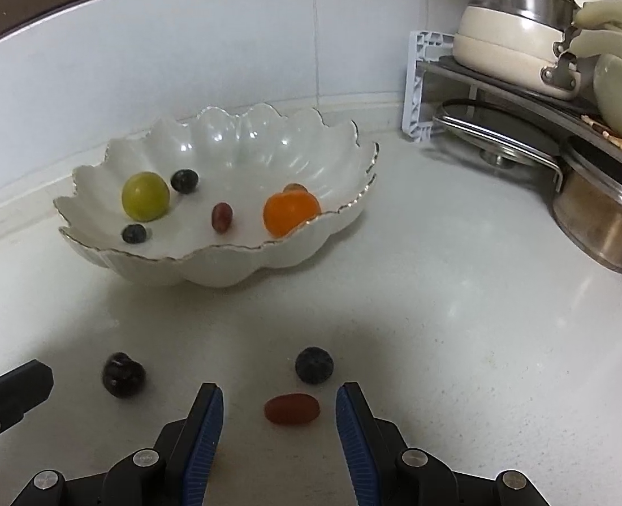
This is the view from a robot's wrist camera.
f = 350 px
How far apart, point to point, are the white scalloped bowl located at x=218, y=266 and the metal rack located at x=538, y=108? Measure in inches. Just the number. 13.5
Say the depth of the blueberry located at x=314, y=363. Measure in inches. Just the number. 7.6
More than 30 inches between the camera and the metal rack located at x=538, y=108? no
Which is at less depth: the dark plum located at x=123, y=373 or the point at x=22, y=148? dark plum located at x=123, y=373
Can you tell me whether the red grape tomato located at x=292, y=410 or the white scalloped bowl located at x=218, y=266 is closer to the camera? red grape tomato
